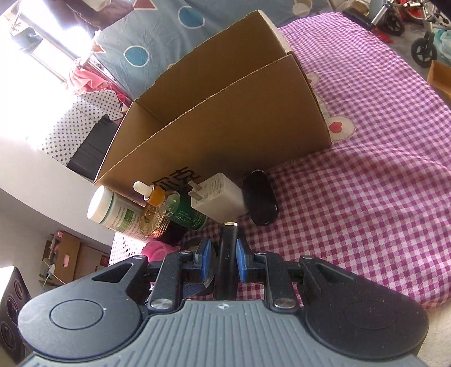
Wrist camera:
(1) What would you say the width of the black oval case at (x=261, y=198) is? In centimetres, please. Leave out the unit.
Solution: 3.1
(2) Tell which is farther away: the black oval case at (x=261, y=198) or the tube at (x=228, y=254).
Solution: black oval case
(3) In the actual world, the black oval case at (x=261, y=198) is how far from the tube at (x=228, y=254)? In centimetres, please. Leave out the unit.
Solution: 9.0
